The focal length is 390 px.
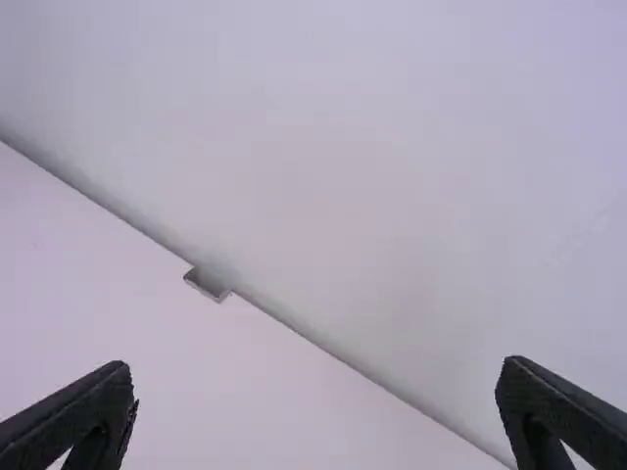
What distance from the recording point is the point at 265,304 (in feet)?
1.864

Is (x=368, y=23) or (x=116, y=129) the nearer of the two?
(x=368, y=23)

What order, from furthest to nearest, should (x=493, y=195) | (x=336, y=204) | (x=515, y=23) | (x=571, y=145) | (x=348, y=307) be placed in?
1. (x=348, y=307)
2. (x=336, y=204)
3. (x=493, y=195)
4. (x=571, y=145)
5. (x=515, y=23)

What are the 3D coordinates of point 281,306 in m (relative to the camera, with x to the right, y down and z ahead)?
(-0.048, 0.098, 0.561)

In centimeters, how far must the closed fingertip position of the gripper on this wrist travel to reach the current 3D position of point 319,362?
44.8

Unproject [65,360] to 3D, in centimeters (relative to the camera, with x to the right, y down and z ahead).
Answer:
(-25.9, 12.6, 39.4)

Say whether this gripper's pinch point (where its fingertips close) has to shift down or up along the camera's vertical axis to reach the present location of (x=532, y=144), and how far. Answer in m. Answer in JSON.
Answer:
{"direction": "up", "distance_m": 0.120}

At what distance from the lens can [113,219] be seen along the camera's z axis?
0.555 metres

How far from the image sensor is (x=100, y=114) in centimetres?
51.5

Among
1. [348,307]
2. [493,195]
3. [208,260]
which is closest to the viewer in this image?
[493,195]

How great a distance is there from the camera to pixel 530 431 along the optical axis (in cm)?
8.2

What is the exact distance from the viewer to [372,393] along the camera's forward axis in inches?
20.54

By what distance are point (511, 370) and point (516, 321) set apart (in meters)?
0.394

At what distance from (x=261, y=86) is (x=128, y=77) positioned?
186 mm

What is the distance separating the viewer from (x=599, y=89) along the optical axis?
306mm

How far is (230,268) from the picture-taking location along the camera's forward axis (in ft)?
1.842

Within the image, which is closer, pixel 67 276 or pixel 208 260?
pixel 67 276

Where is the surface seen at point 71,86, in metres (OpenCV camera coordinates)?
(-0.328, -0.206, 0.511)

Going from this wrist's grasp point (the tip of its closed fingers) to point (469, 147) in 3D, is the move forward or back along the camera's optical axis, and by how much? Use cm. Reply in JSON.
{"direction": "forward", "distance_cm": 26.7}

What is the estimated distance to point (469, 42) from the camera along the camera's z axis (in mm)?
323

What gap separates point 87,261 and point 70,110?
0.220 meters

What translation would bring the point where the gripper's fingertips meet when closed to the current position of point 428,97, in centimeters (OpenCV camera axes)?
(10.5, -16.7, 26.0)

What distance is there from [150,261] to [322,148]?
0.291 metres

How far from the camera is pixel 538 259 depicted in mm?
390

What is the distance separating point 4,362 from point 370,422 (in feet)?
1.337

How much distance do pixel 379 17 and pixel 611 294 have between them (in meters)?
0.350

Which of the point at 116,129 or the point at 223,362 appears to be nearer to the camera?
the point at 223,362
